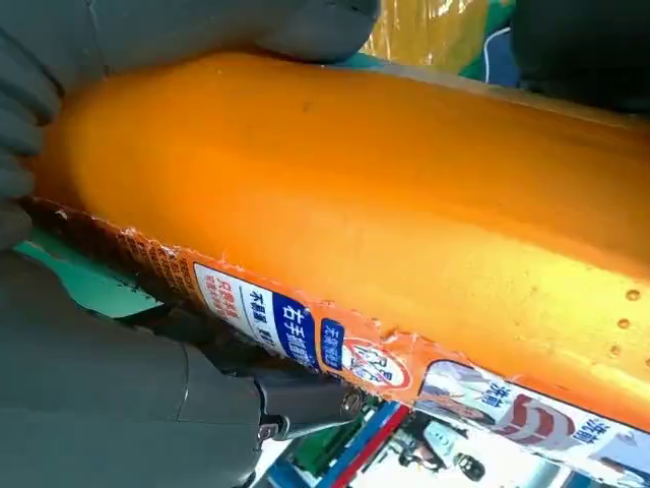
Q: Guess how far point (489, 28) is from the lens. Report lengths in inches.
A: Its depth is about 23.5 inches.
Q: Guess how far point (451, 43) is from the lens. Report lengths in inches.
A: Its depth is about 21.2 inches.
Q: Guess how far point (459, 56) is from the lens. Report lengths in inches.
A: Its depth is about 22.9 inches.
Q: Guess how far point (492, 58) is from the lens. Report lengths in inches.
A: Its depth is about 25.2 inches.
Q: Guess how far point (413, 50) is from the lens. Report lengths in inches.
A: Its depth is about 19.0 inches.
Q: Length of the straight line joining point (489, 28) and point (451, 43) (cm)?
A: It comes to 10.0 centimeters.
